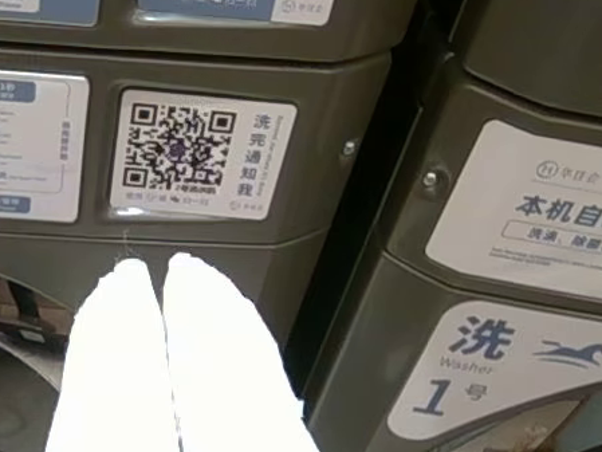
How far into the scene is the spot at pixel <440, 329>, counting from the camera?
(A) 296 millimeters (B) 617 millimeters
(B)

The spot at pixel <594, 362> is how far from the camera?
(A) 294 millimeters (B) 636 millimeters
(B)

How far does the camera sit from the spot at pixel <263, 195>?
(A) 1001 millimeters (B) 1814 millimeters (C) 305 millimeters (D) 553 millimeters
(D)

Is the spot at pixel <318, 27> nearer than 900 millimeters to the camera or not?
(A) No (B) Yes
(B)

Report the depth value at the spot at pixel <141, 154>.
(A) 809 millimeters (B) 517 millimeters (C) 1264 millimeters (D) 1977 millimeters
(B)

Find the depth of the spot at pixel <161, 130>.
(A) 901 millimeters (B) 509 millimeters (C) 287 millimeters (D) 1595 millimeters
(B)

